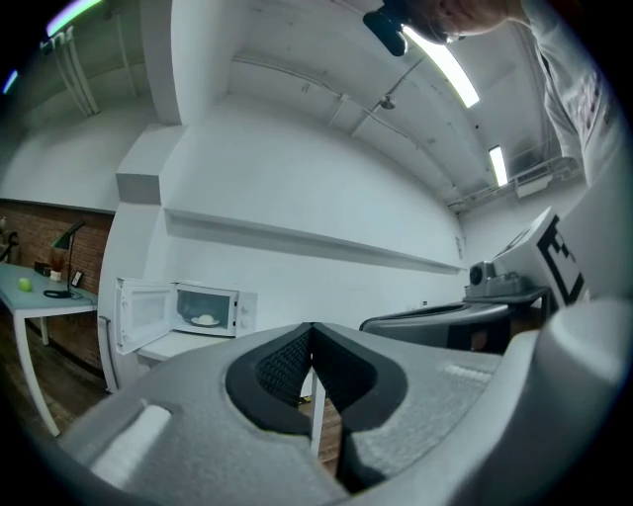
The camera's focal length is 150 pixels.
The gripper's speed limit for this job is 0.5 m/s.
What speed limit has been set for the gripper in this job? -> The gripper's speed limit is 0.5 m/s.
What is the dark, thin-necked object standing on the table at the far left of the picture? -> A desk lamp
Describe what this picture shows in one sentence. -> A wide-angle view over a gripper with black ridged fingers shows a white-walled room with a microwave, a table by a brick wall on the left, and part of a person at the upper right.
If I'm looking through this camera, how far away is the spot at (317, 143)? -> around 146 cm
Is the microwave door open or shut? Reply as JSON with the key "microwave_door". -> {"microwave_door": "open"}
